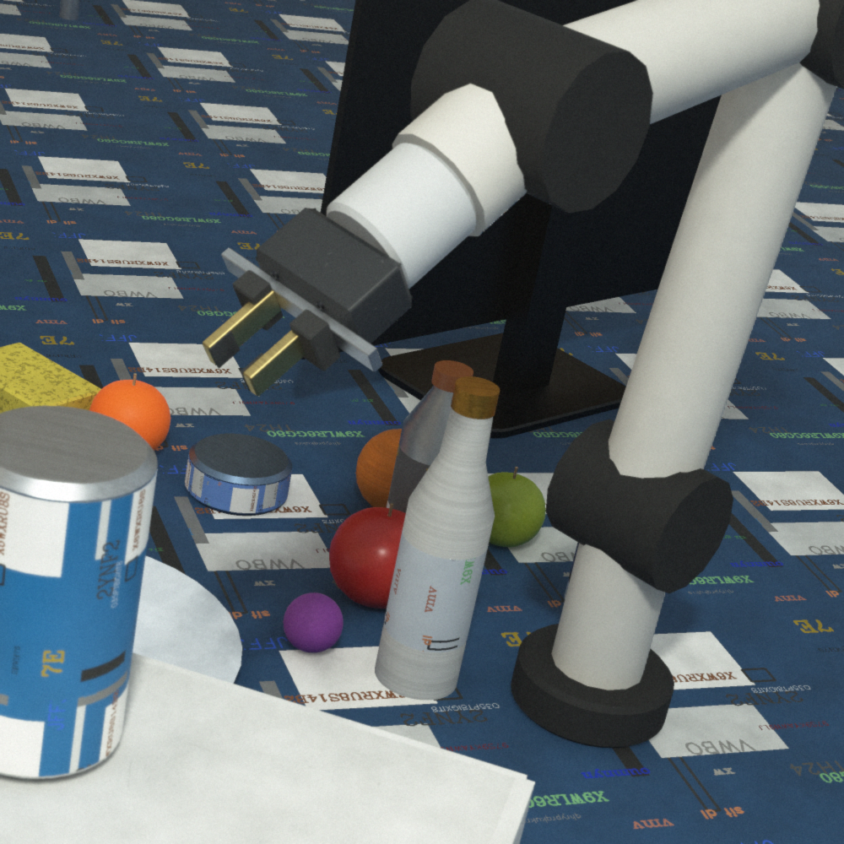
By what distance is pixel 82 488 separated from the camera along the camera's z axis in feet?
2.001

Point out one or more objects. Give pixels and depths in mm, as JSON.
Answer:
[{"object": "can", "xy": [238, 474], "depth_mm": 1466}, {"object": "bottle", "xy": [441, 554], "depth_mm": 1238}]

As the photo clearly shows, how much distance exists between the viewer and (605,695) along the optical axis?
127.2 cm

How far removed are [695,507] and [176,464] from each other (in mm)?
506

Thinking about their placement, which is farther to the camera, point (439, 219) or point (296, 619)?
point (296, 619)

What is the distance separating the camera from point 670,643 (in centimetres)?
142.1

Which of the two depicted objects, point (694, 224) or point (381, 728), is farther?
point (381, 728)

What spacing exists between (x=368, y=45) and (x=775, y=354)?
73.4 centimetres

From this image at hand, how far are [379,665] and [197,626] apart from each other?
0.132 meters

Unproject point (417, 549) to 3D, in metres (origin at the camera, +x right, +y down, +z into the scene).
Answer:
(-0.003, 0.086, 1.244)

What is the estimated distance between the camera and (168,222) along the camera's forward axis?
205.1 centimetres

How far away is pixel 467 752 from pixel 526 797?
544mm

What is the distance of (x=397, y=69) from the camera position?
4.961ft

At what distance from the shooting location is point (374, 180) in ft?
2.997

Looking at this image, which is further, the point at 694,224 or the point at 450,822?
the point at 694,224

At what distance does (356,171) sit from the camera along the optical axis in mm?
1531

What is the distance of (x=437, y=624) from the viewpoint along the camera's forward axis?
1.262 metres

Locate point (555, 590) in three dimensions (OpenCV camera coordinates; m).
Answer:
(0.107, 0.134, 1.463)
